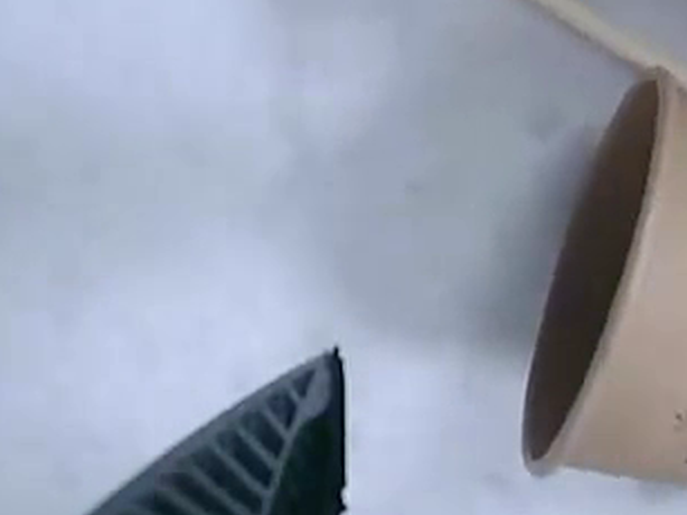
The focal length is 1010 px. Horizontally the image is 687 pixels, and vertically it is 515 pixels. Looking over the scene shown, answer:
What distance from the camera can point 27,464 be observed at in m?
0.247

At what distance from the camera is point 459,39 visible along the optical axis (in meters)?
0.199

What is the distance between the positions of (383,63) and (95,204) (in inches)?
2.77

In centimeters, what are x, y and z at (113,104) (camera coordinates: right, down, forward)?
(-4.8, -3.2, 21.4)

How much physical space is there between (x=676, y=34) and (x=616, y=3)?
1.3cm

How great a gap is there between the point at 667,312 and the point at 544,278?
73 millimetres

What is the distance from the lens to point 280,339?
0.227 metres

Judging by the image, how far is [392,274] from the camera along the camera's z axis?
218 mm

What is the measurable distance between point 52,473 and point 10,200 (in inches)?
2.64

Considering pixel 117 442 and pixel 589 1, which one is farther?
pixel 117 442

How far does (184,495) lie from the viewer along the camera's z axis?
0.102m

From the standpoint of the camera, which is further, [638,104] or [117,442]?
[117,442]

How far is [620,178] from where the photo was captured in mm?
194

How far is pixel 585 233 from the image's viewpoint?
20.3 cm

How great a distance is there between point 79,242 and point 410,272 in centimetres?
7.3

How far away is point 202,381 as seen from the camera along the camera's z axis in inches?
9.18

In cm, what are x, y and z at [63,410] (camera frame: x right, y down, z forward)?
(-6.4, 3.5, 24.1)

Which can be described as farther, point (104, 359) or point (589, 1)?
point (104, 359)

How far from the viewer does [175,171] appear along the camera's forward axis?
217mm

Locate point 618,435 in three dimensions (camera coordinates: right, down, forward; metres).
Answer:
(0.041, 0.027, 0.151)
